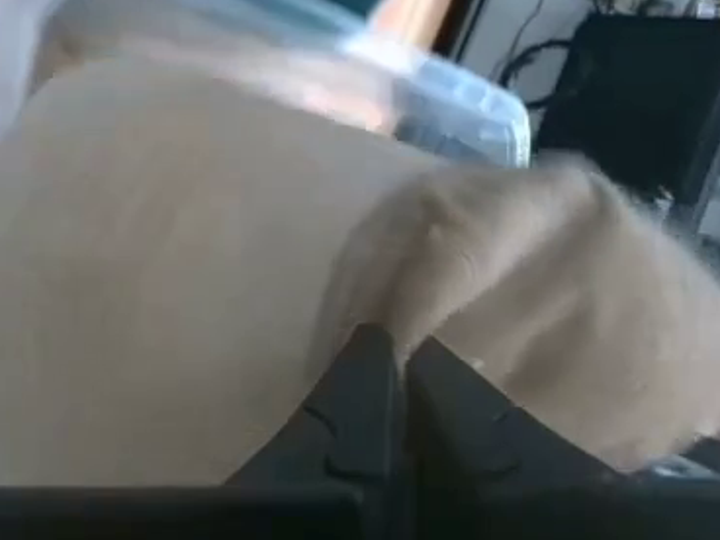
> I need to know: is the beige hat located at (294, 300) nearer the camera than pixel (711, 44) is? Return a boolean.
true
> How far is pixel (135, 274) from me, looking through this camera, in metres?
0.133 m
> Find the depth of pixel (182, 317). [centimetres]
13.0 cm
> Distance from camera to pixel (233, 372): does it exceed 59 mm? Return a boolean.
true
